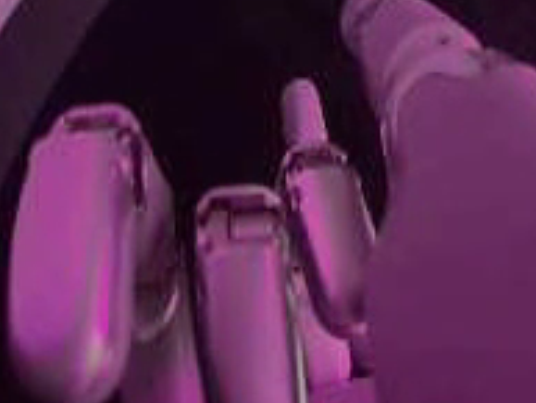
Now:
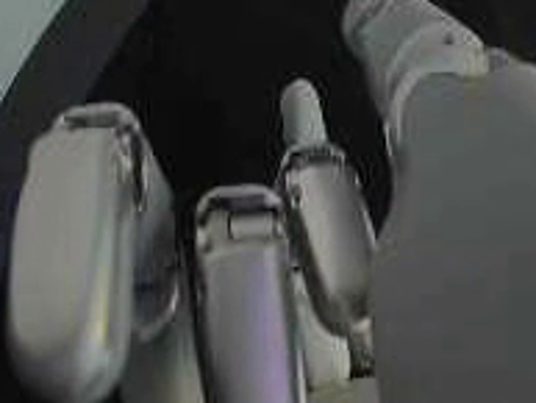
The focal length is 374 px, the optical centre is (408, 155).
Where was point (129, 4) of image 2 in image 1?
[90, 1]
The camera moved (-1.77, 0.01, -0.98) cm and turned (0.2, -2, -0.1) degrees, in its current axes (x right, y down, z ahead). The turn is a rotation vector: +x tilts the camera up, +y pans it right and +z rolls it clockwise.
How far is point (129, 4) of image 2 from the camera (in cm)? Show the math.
Same point in image 1: (90, 1)
Lens distortion: too large to triangulate
Estimated depth ≈ 23.2 cm
